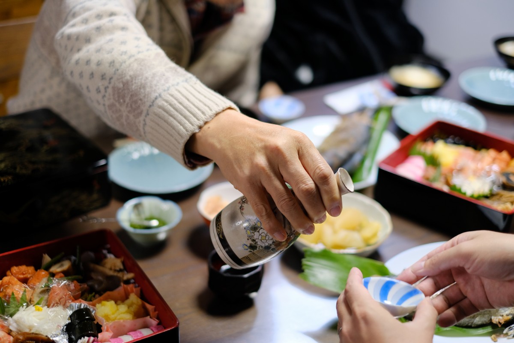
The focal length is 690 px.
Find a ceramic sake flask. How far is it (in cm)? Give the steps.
Position in the image: (251, 233)
Edges: (215, 249), (353, 185)
Apparent size = √((353 - 215)² + (249 - 185)²) = 152 px
True size ≈ 15.5 cm
Depth = focal length · true size / apparent size = 690 · 15.5 / 152 = 70.4 cm
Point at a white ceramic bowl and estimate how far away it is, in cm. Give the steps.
Position in the image: (368, 213)
Edges: (300, 250), (386, 211)
Apparent size = √((386 - 300)² + (250 - 211)²) = 94 px
True size ≈ 11.9 cm
Depth = focal length · true size / apparent size = 690 · 11.9 / 94 = 87.4 cm
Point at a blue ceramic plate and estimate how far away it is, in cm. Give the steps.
Position in the image: (151, 170)
Edges: (108, 162), (206, 179)
Apparent size = √((206 - 108)² + (179 - 162)²) = 99 px
True size ≈ 14.1 cm
Depth = focal length · true size / apparent size = 690 · 14.1 / 99 = 98.3 cm
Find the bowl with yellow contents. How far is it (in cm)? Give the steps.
Position in the image: (351, 228)
Edges: (296, 247), (389, 215)
Apparent size = √((389 - 296)² + (247 - 215)²) = 98 px
True size ≈ 12.1 cm
Depth = focal length · true size / apparent size = 690 · 12.1 / 98 = 85.2 cm
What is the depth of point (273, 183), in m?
0.693
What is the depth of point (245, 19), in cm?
121.6
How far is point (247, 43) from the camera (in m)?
1.230
